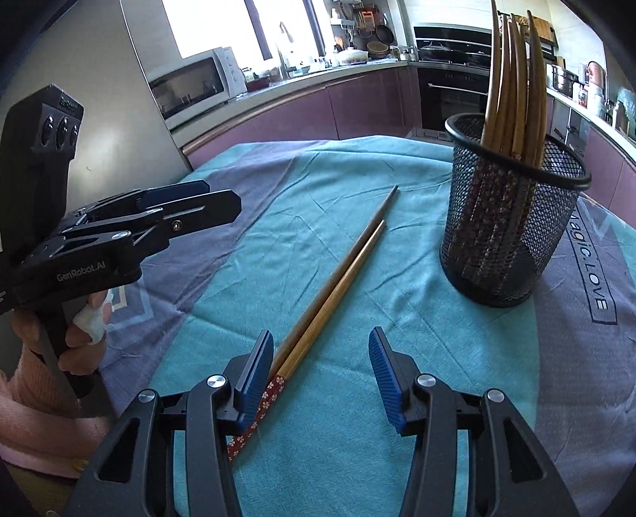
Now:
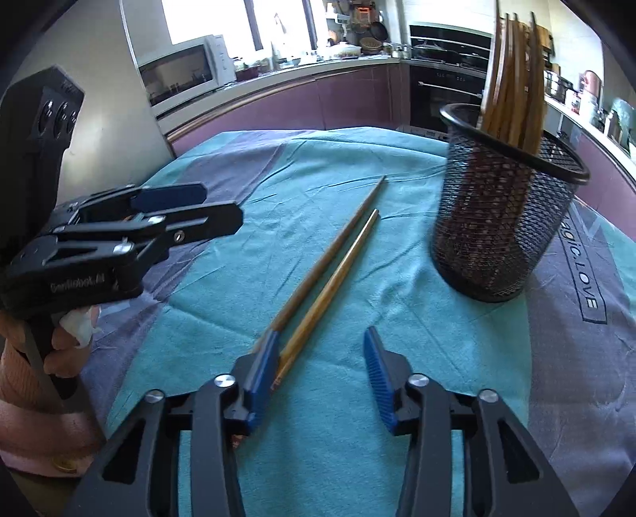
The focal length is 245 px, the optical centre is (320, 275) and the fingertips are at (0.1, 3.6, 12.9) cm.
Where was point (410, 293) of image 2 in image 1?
[421, 301]
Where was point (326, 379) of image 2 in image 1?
[340, 384]
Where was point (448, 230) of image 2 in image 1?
[456, 239]
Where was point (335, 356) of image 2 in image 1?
[350, 362]
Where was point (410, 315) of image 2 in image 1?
[421, 322]
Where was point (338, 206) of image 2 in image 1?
[352, 218]
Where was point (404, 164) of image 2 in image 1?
[415, 172]
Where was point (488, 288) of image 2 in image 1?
[497, 294]
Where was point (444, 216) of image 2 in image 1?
[452, 226]
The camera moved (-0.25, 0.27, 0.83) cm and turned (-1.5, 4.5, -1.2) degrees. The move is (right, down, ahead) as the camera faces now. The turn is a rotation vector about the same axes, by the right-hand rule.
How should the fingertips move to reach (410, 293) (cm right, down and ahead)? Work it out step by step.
Match in image 1: (421, 301)
Lens distortion: too large to triangulate
Depth: about 13.7 cm
Right of the camera: about 5.3 cm
Down from the camera: about 1.0 cm
Offset = (right, down, depth) - fingertips = (5.3, 1.0, 13.7) - (0.1, 3.6, 12.9) = (5.2, -2.6, 0.8) cm
Between the fingers? no
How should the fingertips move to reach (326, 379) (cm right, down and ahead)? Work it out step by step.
Match in image 1: (340, 384)
Lens distortion: small
Corrected for the turn = (340, 384) rotated by (1.5, -4.5, 1.2) degrees = (318, 376)
Disparity in x = 318 - 326 = -8 px, too small to triangulate
Depth: about 11.3 cm
Right of the camera: about 0.3 cm
Down from the camera: about 5.1 cm
Offset = (right, down, depth) - fingertips = (0.3, 5.1, 11.3) - (0.1, 3.6, 12.9) = (0.2, 1.5, -1.6) cm
Between the fingers? maybe
